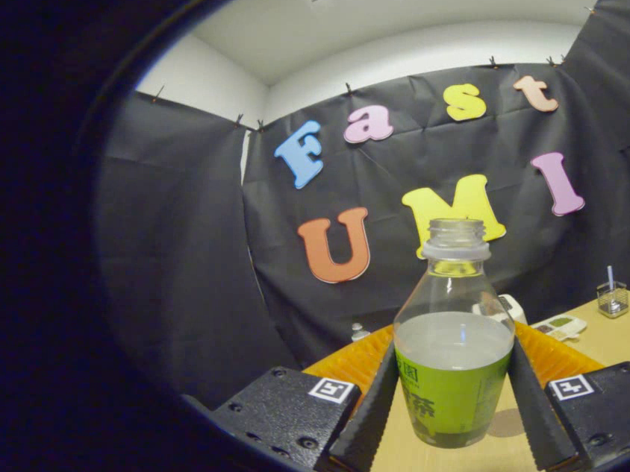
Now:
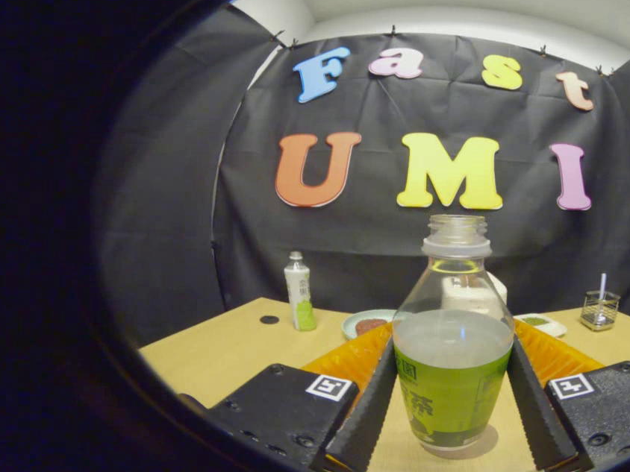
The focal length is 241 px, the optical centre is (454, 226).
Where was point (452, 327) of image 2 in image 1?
moved
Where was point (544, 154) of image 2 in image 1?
[528, 171]
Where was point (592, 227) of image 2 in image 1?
[593, 218]
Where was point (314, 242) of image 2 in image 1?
[363, 307]
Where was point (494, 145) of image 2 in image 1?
[482, 179]
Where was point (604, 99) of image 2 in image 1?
[566, 90]
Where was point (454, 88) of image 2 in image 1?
[428, 134]
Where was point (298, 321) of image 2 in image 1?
hidden
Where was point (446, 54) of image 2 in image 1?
[408, 101]
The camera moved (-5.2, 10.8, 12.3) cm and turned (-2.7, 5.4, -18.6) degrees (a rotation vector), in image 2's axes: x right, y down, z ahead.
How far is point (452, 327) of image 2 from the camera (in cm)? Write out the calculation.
Same point in image 1: it moved, so can't triangulate
Estimated depth ≈ 9.4 cm
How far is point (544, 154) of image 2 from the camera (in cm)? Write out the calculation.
Same point in image 1: (528, 171)
Lens distortion: too large to triangulate
Estimated depth ≈ 83.3 cm
